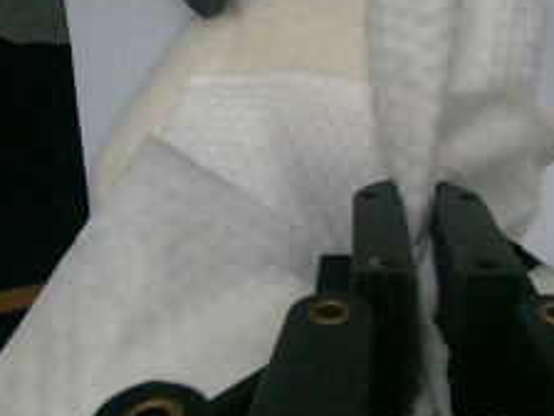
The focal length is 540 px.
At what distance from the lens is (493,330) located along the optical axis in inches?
2.80

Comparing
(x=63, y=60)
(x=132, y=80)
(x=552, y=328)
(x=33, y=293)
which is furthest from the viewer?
(x=63, y=60)

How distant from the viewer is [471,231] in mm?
82

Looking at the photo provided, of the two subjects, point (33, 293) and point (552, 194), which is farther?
point (33, 293)

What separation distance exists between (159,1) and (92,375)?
234 mm

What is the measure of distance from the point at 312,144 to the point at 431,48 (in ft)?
0.123

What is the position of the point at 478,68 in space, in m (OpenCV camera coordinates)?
(0.043, -0.030, 0.109)

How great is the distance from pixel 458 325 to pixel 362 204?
2.8 centimetres

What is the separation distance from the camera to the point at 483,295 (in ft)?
0.231

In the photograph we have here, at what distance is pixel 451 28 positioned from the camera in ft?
0.329

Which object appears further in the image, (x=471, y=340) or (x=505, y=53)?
(x=505, y=53)

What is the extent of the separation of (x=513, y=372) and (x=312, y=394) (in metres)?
0.029

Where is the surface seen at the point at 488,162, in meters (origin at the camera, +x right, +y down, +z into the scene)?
(0.048, -0.010, 0.116)

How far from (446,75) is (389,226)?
3.5cm

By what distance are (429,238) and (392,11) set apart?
0.046 metres

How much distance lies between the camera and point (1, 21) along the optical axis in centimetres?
118.3

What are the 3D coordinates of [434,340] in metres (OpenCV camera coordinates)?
(0.025, 0.021, 0.085)

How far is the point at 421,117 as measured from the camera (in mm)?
98

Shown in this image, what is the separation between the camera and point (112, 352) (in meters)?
0.106

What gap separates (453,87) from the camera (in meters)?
0.107

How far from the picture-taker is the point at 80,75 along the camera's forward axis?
26.7 centimetres

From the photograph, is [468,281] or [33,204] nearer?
[468,281]

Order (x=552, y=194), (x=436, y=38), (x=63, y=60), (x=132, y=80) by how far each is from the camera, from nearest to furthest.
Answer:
(x=436, y=38), (x=552, y=194), (x=132, y=80), (x=63, y=60)
